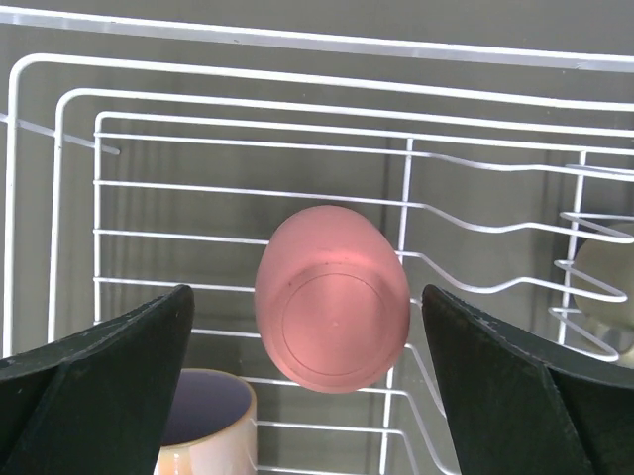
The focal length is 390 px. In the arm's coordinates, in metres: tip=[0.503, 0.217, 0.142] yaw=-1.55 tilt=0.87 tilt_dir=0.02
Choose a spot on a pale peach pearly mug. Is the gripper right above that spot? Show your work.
Pale peach pearly mug: pixel (333, 291)
Spot straight below the gripper: (307, 293)
Offset right in the image ~ 0.009 m
Offset up in the image ~ 0.003 m
Image right, in the arm's axes = (cos(yaw), sin(yaw)) = (cos(-1.55), sin(-1.55)) = (0.021, -1.000)
Image up, in the arm's axes = (-sin(yaw), cos(yaw)) = (1.000, 0.021)
Move = offset right * image right + offset up * image up = 0.009 * (0.021, -1.000) + 0.003 * (1.000, 0.021) = (0.003, -0.009) m
Target = tip + move = (0.503, 0.217) + (0.003, -0.009) = (0.506, 0.208) m
Length of the move = sqrt(0.003**2 + (-0.009)**2) = 0.009 m
Lined up (within 0.02 m)? 0.009 < 0.02, so yes
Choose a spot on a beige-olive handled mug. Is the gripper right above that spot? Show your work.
Beige-olive handled mug: pixel (210, 437)
Spot straight below the gripper: (307, 293)
Offset right in the image ~ -0.044 m
Offset up in the image ~ -0.070 m
Image right, in the arm's axes = (cos(yaw), sin(yaw)) = (cos(-1.55), sin(-1.55)) = (0.021, -1.000)
Image up, in the arm's axes = (-sin(yaw), cos(yaw)) = (1.000, 0.021)
Move = offset right * image right + offset up * image up = -0.044 * (0.021, -1.000) + (-0.070) * (1.000, 0.021) = (-0.071, 0.043) m
Target = tip + move = (0.503, 0.217) + (-0.071, 0.043) = (0.432, 0.260) m
Length of the move = sqrt((-0.071)**2 + 0.043**2) = 0.083 m
Lined up (within 0.02 m)? 0.083 >= 0.02, so no
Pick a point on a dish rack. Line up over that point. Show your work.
Dish rack: pixel (322, 131)
Spot straight below the gripper: (307, 293)
Offset right in the image ~ 0.008 m
Offset up in the image ~ 0.093 m
Image right, in the arm's axes = (cos(yaw), sin(yaw)) = (cos(-1.55), sin(-1.55)) = (0.021, -1.000)
Image up, in the arm's axes = (-sin(yaw), cos(yaw)) = (1.000, 0.021)
Move = offset right * image right + offset up * image up = 0.008 * (0.021, -1.000) + 0.093 * (1.000, 0.021) = (0.093, -0.006) m
Target = tip + move = (0.503, 0.217) + (0.093, -0.006) = (0.596, 0.211) m
Length of the move = sqrt(0.093**2 + (-0.006)**2) = 0.093 m
Lined up already (within 0.02 m)? 0.093 >= 0.02, so no
